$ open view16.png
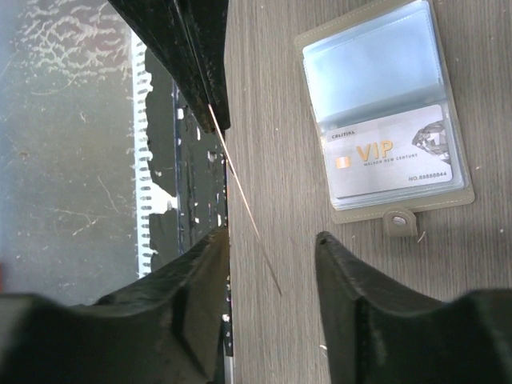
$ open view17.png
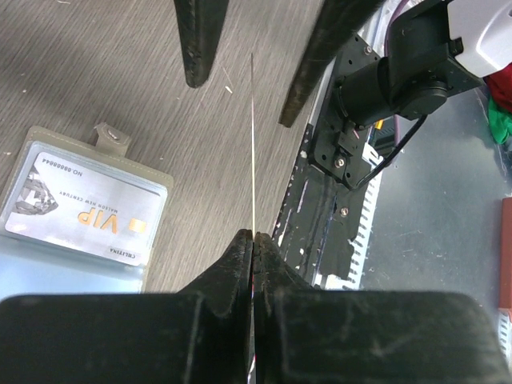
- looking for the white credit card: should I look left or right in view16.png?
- right
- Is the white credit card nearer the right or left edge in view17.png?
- left
